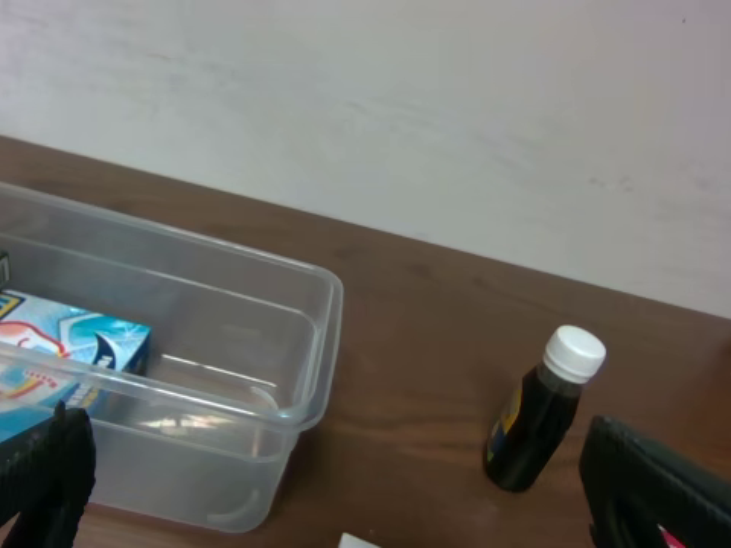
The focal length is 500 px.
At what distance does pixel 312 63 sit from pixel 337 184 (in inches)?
5.46

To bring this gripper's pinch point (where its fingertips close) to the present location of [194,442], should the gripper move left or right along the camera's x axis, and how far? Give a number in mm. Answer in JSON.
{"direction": "left", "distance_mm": 67}

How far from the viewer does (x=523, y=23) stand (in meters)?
0.512

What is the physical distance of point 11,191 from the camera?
11.01 inches

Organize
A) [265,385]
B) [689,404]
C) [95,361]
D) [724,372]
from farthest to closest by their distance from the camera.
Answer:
[724,372] > [689,404] > [265,385] > [95,361]

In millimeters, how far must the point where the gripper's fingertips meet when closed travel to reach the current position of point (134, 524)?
202

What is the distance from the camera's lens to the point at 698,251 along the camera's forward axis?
2.099ft

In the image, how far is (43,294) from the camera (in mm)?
311

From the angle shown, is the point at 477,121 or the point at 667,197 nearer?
the point at 477,121

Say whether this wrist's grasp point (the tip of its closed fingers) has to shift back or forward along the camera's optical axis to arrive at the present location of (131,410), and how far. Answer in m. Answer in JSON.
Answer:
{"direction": "forward", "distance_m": 0.100}

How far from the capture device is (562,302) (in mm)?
596

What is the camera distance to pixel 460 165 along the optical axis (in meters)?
0.582

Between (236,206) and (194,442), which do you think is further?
(236,206)

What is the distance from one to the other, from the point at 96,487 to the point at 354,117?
44.2cm

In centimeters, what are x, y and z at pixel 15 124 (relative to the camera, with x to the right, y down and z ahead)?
(-41.1, -17.7, 55.2)

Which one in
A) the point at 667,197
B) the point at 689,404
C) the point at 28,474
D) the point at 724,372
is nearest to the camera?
the point at 28,474

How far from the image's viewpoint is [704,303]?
678 millimetres

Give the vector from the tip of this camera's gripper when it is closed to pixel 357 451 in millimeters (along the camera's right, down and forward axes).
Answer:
(0, 80, 225)

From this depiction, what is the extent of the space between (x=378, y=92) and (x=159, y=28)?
24.2 cm

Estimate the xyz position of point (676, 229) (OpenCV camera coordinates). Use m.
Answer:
(0.381, -0.055, 0.624)

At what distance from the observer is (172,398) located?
18.8 centimetres

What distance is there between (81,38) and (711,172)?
2.372 ft

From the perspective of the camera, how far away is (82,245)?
29.4cm

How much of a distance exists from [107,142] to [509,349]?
1.653 ft

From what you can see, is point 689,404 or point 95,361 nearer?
point 95,361

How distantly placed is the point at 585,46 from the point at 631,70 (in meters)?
0.058

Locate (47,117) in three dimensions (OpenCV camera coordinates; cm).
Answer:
(-37.0, -18.2, 55.0)
